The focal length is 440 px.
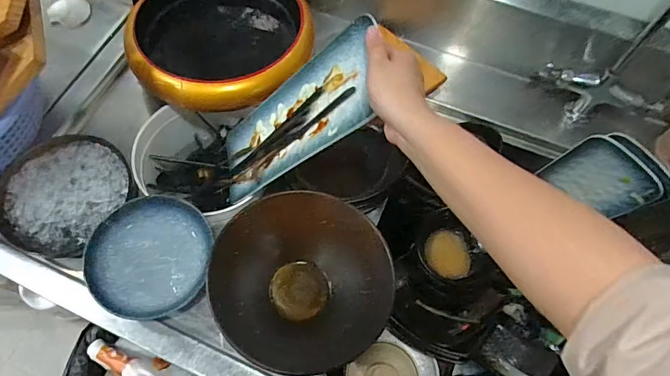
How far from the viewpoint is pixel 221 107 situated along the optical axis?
716mm

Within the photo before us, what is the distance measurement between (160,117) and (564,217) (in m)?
0.627

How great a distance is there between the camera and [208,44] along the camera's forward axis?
0.806m

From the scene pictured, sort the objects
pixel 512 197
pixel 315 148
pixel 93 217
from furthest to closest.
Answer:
pixel 93 217
pixel 315 148
pixel 512 197

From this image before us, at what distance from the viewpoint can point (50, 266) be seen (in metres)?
0.605

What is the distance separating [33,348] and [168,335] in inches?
39.26

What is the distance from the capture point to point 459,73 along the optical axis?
90.3 centimetres

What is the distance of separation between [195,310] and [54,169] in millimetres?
314

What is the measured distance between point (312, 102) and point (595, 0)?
0.526 m

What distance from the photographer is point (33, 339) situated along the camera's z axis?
1237mm

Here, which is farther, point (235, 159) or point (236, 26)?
point (236, 26)

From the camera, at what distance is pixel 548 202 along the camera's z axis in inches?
13.86

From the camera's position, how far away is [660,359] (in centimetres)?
25.9

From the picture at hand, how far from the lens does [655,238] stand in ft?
2.605

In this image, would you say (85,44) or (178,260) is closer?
(178,260)

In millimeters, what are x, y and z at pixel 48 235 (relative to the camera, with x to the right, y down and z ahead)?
(-418, 69, 598)

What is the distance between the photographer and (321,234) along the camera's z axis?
0.580 metres

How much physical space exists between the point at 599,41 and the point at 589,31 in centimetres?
2.2

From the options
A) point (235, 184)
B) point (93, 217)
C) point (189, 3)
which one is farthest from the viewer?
point (189, 3)

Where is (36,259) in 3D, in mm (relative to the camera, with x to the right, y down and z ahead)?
(-440, 105, 601)

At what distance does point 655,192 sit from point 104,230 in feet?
2.555

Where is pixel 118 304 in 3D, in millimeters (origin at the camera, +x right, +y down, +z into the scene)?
(-287, 154, 548)
